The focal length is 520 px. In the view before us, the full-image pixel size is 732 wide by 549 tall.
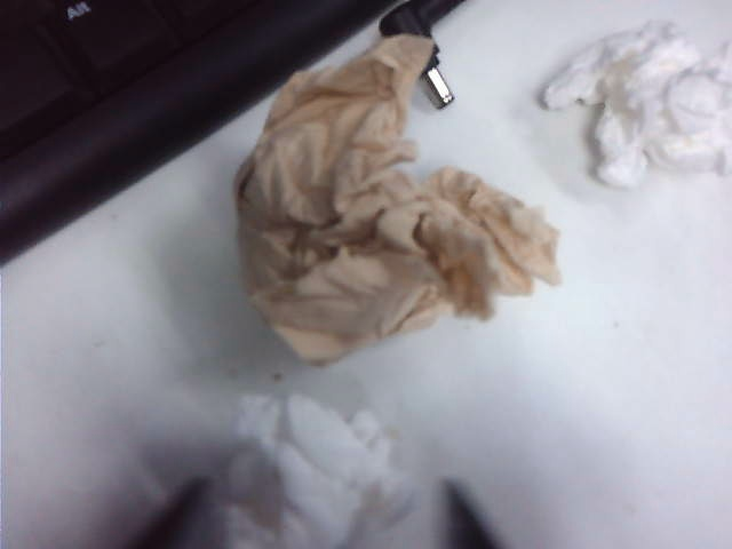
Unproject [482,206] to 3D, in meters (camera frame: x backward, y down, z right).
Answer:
(-0.120, -0.016, 0.025)

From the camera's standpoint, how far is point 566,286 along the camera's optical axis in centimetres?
13.9

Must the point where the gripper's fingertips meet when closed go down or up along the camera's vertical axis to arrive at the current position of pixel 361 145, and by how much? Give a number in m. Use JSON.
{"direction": "up", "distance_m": 0.063}

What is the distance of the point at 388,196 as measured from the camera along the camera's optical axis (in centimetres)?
9.6

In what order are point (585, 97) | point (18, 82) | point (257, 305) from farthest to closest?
1. point (585, 97)
2. point (18, 82)
3. point (257, 305)

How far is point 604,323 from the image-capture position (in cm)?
13.7

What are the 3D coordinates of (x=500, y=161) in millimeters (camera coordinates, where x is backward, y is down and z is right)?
(-145, -32, 35)

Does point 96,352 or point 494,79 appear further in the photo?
point 494,79

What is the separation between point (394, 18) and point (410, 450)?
0.112 m

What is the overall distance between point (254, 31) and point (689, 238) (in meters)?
0.128

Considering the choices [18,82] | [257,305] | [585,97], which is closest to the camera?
[257,305]

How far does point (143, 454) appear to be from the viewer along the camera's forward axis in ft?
0.405

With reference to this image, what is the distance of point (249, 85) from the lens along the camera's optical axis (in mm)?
137

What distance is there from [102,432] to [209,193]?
0.065 m

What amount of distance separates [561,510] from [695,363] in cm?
5.2

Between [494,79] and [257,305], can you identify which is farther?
[494,79]

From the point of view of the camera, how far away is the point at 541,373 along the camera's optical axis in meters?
0.133

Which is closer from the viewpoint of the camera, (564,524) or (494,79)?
(564,524)

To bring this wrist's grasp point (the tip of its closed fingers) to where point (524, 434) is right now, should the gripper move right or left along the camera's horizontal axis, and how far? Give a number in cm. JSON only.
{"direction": "right", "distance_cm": 4.6}

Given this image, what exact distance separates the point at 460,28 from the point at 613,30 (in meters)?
0.047

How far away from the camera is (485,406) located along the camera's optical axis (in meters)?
0.130

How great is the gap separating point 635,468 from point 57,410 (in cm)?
14.1

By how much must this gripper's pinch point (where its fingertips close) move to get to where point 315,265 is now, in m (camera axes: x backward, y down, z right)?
(-0.002, -0.040, -0.002)

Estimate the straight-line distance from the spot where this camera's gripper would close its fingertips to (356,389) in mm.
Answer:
36

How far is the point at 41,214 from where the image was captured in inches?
5.03

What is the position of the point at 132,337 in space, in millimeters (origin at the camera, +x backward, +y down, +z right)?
(-130, 15, -60)

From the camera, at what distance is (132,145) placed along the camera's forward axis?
0.425 ft
